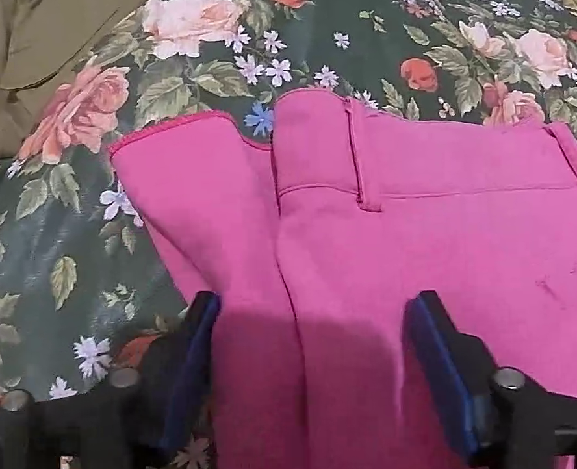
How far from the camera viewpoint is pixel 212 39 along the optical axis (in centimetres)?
17.0

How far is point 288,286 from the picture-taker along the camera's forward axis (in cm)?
11.4

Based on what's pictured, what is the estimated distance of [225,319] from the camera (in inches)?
4.30

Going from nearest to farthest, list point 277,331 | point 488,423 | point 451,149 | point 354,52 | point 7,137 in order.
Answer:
point 488,423
point 277,331
point 451,149
point 354,52
point 7,137

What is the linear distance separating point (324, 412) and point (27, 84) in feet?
0.915

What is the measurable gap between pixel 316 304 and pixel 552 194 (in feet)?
0.461

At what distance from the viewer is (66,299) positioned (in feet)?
0.425

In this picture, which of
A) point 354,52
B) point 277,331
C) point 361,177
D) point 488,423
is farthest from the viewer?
point 354,52

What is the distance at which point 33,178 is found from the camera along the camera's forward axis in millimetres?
142

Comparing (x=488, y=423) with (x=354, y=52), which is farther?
(x=354, y=52)

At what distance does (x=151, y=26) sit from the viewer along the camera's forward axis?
16.8cm

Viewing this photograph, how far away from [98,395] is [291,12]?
0.632 ft

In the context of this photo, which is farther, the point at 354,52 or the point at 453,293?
the point at 354,52

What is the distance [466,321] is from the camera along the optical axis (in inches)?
4.72

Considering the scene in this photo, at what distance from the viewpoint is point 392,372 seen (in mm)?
107

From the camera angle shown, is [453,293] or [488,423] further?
[453,293]

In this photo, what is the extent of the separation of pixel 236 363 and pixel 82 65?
161 mm

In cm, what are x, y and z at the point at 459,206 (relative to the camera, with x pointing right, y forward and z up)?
(6.6, 14.5, 1.0)

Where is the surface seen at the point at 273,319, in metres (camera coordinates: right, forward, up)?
(-0.004, 0.109, -0.024)

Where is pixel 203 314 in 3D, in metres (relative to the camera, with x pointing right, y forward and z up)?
(-0.023, 0.105, -0.022)

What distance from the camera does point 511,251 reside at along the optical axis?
0.140m

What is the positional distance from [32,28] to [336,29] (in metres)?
0.241

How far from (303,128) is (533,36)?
24.3 cm
